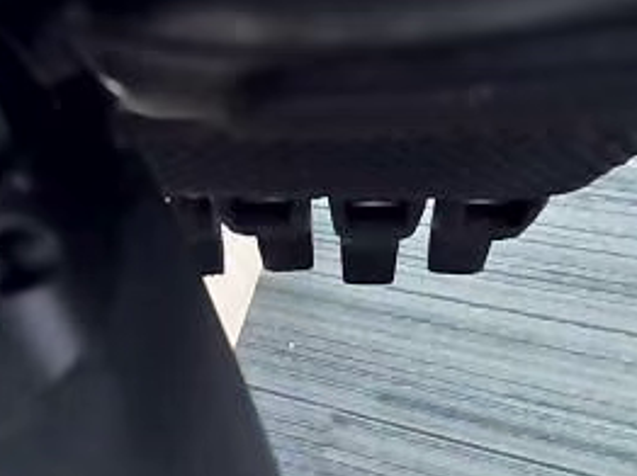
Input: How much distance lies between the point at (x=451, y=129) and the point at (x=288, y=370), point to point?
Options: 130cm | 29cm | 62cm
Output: 62cm
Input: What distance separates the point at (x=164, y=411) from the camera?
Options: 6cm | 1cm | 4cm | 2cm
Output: 6cm
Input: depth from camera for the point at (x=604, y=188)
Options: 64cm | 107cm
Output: 64cm
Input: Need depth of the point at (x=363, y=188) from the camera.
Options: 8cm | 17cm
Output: 8cm
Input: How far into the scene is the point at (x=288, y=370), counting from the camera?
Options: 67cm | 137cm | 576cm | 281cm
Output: 67cm
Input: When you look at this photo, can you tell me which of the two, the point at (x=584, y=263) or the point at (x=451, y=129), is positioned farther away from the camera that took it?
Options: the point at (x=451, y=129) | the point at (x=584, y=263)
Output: the point at (x=584, y=263)
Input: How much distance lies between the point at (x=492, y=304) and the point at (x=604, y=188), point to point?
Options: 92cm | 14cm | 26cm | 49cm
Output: 14cm
